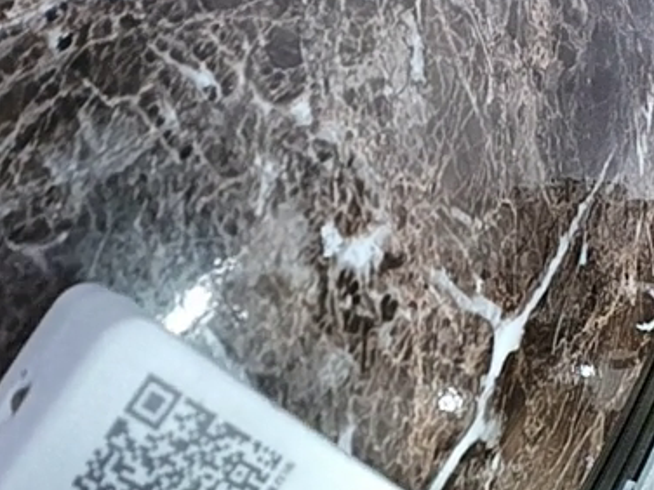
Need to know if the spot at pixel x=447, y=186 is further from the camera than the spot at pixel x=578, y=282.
Nope.
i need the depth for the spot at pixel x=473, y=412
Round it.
6 inches.
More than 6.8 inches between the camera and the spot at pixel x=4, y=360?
Nope.
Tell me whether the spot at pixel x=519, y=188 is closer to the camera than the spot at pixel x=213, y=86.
Nope.
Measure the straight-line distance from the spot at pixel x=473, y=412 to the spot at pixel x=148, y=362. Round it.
5 inches.
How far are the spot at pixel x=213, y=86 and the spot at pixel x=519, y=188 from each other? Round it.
4 inches.
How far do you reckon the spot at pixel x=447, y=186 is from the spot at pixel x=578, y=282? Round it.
3 inches.
